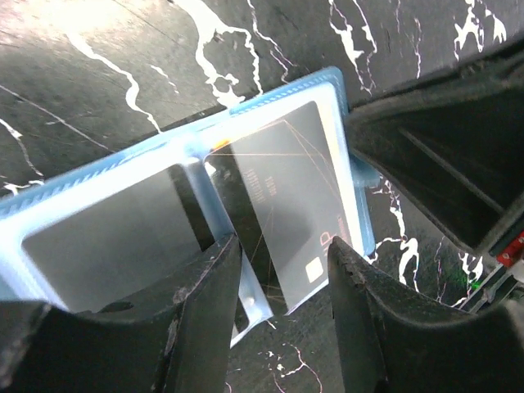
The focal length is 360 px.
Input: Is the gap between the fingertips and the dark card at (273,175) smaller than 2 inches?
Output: Yes
